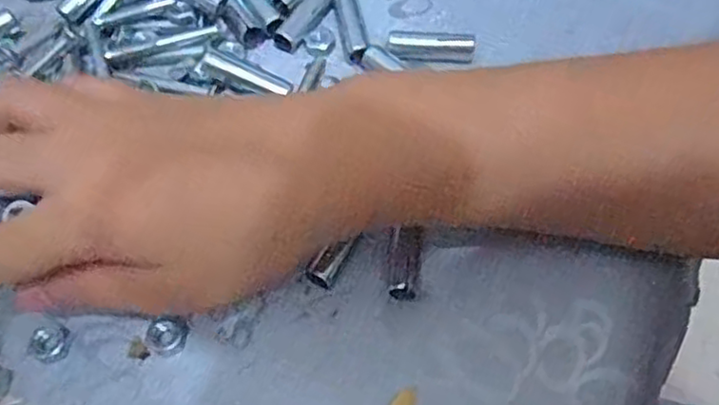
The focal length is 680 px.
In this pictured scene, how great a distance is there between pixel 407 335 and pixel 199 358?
0.074 m

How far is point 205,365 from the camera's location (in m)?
0.240

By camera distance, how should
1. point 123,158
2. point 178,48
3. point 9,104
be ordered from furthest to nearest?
point 178,48, point 9,104, point 123,158

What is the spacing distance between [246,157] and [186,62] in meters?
0.131

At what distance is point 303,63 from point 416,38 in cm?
5.3

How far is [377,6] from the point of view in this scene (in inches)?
13.13

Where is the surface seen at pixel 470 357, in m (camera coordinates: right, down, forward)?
(0.038, 0.054, 0.235)

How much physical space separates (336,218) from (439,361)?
66 millimetres

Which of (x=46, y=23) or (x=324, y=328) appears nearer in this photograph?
(x=324, y=328)

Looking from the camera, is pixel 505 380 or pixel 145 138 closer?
pixel 145 138

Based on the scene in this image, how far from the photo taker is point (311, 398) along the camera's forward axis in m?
0.232

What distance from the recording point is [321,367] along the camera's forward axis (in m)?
0.237

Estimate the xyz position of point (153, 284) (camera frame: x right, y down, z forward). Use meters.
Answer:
(-0.064, 0.026, 0.213)

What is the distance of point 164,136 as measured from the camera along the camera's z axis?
0.207 meters

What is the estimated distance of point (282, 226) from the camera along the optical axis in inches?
8.16

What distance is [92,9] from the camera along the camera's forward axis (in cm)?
32.4

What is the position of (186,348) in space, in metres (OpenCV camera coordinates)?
(-0.062, 0.052, 0.243)

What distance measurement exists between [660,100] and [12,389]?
0.248 m

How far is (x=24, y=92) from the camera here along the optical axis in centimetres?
22.6

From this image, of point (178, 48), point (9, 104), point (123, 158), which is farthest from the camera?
point (178, 48)

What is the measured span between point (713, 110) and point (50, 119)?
22.1 cm

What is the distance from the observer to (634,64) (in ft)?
0.807

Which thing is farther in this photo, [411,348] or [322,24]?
[322,24]
